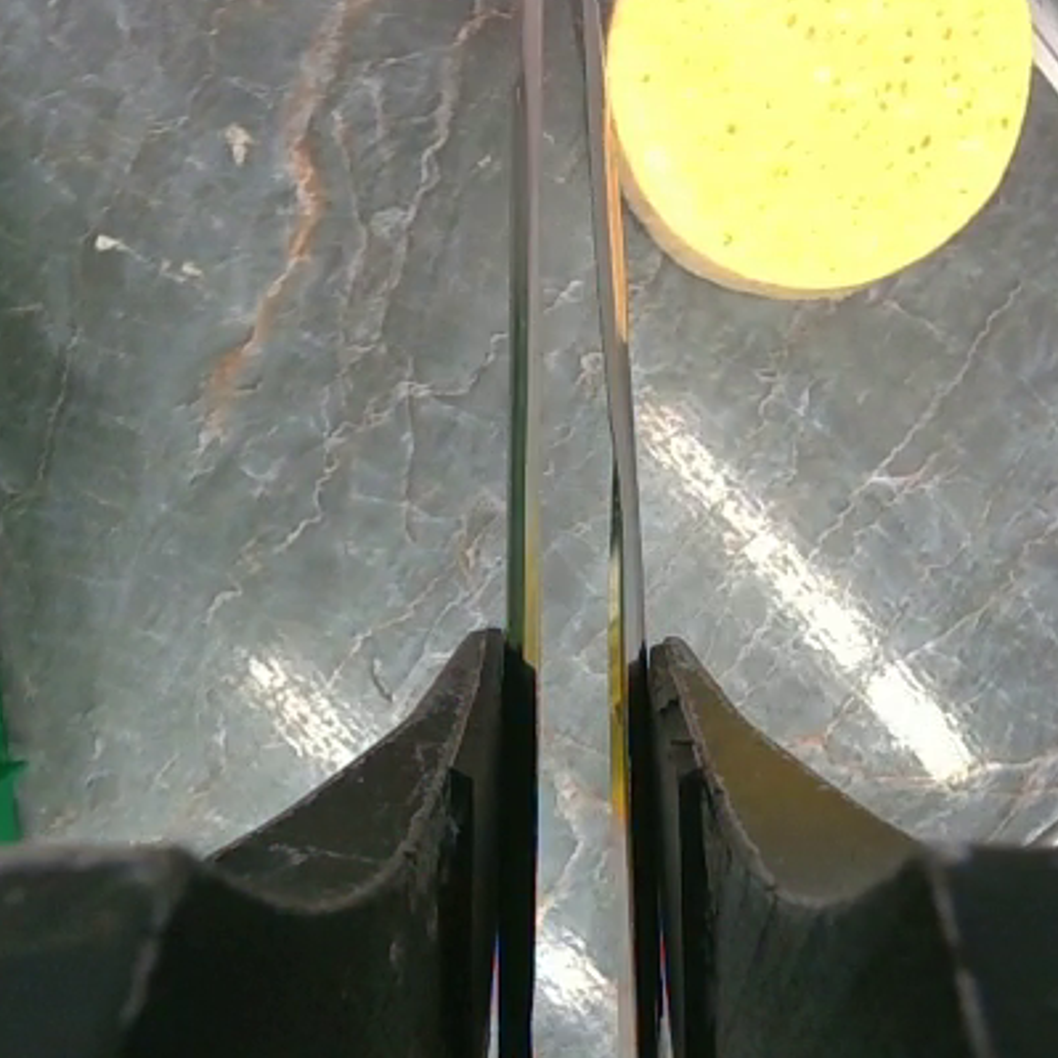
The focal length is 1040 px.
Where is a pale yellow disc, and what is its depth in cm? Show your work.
Pixel: (823, 54)
Opposite edges: (611, 95), (1027, 95)
Size in pixels = 1027 - 611 = 416 px
True size ≈ 10.3 cm
Depth = focal length * true size / size in pixels = 1040 * 10.3 / 416 = 25.8 cm
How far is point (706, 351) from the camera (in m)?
0.305
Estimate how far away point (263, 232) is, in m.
0.297
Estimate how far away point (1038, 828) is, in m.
0.331
